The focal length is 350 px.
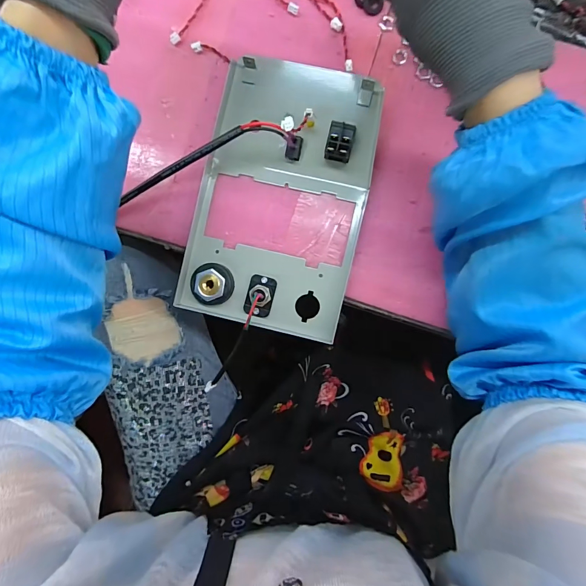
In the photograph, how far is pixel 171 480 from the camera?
16.68 inches

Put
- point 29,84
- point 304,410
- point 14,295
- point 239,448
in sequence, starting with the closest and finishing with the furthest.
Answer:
1. point 29,84
2. point 14,295
3. point 239,448
4. point 304,410

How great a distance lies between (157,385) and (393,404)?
311mm

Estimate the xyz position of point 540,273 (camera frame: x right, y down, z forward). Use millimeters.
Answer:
(156, -12, 219)

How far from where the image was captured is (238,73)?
30.9 centimetres

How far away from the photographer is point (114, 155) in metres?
0.200

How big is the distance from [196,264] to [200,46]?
20.5 cm

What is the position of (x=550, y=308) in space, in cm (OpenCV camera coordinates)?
(16.4, 1.0, 22.1)

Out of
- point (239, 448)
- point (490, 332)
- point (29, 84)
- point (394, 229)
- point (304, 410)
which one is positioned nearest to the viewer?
point (29, 84)

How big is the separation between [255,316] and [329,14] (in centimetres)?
29.1

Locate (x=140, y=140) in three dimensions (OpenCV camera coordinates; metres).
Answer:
(-0.145, -0.145, 0.332)

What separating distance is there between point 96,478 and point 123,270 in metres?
0.203

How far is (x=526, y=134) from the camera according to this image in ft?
0.612

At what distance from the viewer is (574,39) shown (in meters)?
0.323

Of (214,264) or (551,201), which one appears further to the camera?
(214,264)

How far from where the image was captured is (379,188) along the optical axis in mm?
326

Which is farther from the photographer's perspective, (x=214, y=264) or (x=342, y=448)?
(x=342, y=448)

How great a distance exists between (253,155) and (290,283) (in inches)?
4.84

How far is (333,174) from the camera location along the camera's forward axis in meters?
0.318

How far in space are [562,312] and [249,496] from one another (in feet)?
1.194

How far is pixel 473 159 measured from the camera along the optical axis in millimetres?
201

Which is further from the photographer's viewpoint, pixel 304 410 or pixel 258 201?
pixel 304 410

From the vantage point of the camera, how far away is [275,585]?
0.202 meters
